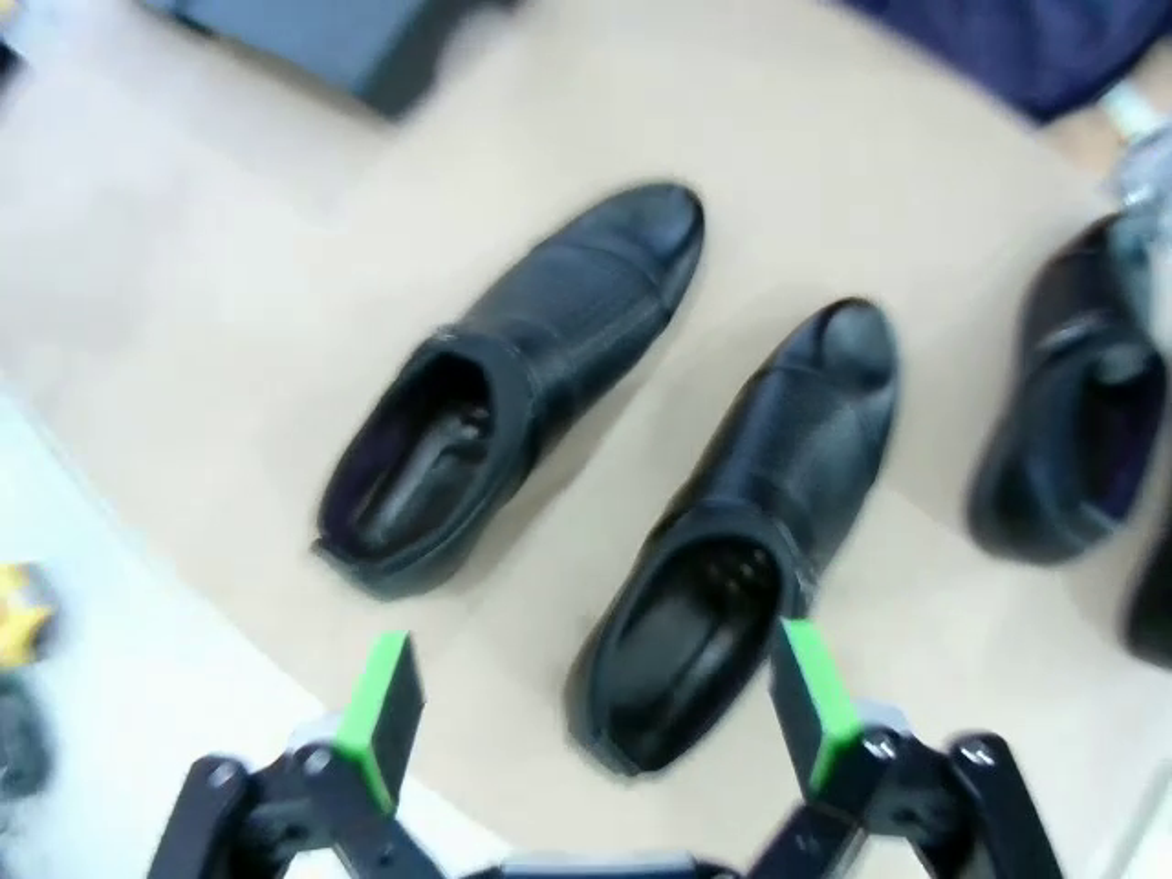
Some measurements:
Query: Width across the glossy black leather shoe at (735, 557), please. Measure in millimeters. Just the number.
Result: 71
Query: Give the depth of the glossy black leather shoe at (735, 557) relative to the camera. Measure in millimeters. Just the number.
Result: 266
